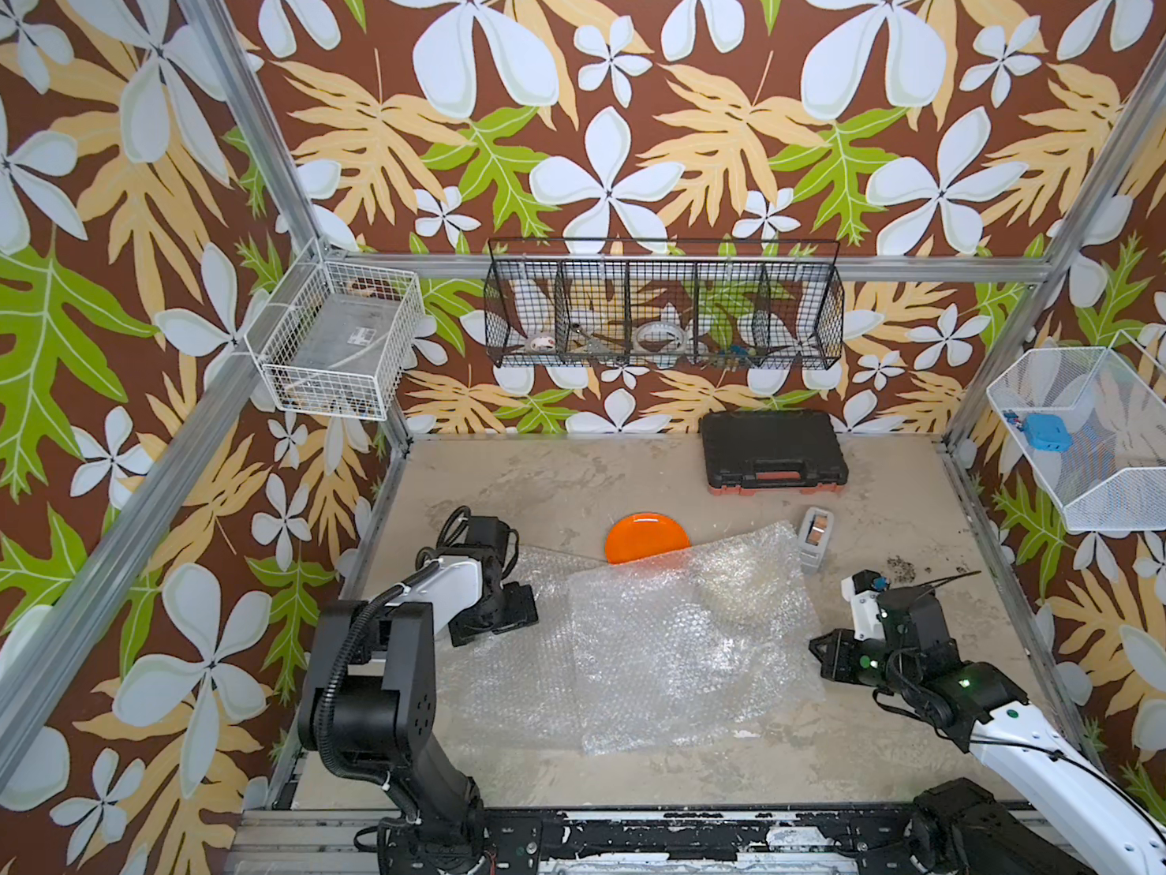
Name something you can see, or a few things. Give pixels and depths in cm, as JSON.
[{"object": "black tool case", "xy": [751, 452], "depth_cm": 120.8}, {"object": "black wire basket", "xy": [562, 304], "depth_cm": 98.3}, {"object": "blue small object", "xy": [1050, 431], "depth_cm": 87.4}]
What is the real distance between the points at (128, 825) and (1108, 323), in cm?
138.4
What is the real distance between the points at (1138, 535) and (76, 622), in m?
1.21
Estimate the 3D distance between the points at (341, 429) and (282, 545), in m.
0.27
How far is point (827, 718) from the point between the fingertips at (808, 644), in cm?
12.7
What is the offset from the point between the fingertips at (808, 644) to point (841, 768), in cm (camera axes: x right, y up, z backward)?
4.5, -17.4, 0.9
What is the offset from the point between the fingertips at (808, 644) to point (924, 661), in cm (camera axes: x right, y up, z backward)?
6.9, 3.5, 20.8
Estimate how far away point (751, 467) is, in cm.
110.1
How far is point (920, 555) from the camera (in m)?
1.05
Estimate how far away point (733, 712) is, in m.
0.83
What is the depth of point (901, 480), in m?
1.17
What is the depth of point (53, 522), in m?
0.52
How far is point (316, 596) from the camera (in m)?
0.96
